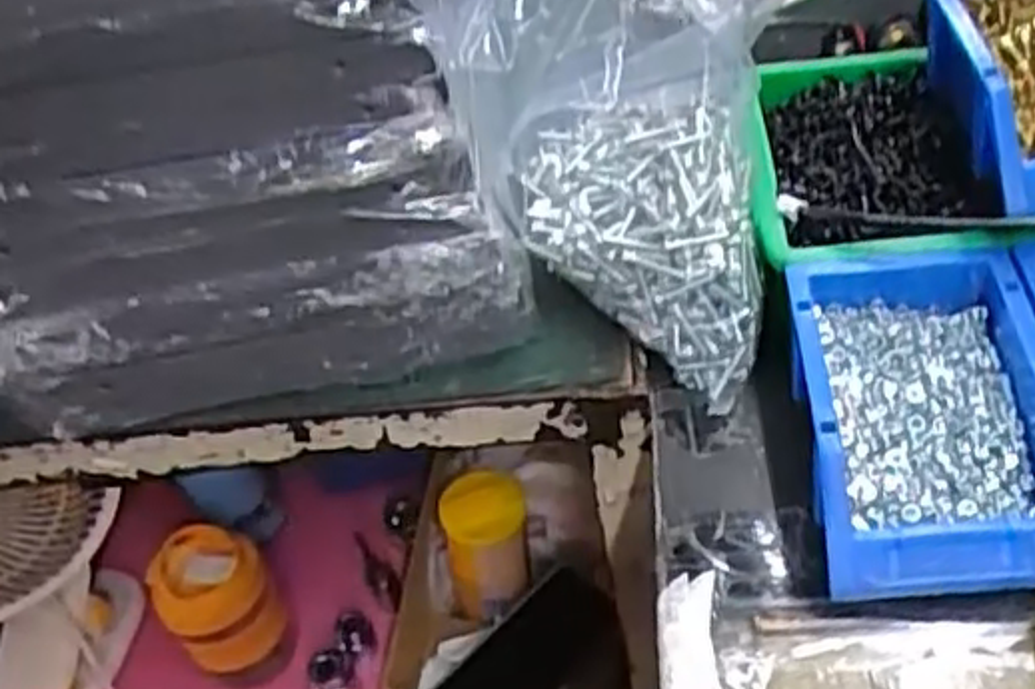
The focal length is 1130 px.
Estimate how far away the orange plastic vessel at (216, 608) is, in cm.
88.6
